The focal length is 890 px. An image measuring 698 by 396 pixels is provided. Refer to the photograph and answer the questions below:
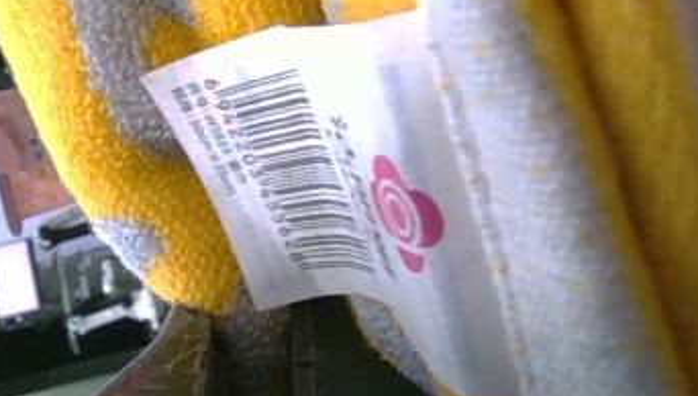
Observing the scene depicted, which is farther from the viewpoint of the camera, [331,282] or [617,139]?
[331,282]

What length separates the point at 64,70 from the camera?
10.3cm

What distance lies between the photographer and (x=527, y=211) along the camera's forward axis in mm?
79

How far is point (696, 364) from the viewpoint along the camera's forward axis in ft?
0.26

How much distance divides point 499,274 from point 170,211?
0.146 ft

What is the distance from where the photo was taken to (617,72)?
71mm

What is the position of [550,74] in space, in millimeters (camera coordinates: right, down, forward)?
(16, -10, 72)

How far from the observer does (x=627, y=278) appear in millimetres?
78

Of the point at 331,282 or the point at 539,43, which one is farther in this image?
the point at 331,282

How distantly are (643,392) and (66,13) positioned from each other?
0.07 m

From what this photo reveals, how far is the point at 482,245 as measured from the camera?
0.275 feet

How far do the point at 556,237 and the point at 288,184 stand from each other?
0.107 ft

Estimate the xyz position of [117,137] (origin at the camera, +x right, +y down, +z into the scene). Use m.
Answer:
(-0.028, -0.007, 0.104)

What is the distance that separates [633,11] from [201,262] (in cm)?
6.4

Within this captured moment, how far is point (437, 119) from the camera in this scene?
0.08 meters

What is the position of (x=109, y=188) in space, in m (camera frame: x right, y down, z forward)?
(-0.029, -0.001, 0.106)

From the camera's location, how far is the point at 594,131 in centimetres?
7.5

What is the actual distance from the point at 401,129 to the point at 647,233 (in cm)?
2.4

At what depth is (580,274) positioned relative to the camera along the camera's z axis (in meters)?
0.08

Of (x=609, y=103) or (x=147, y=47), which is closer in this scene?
(x=609, y=103)
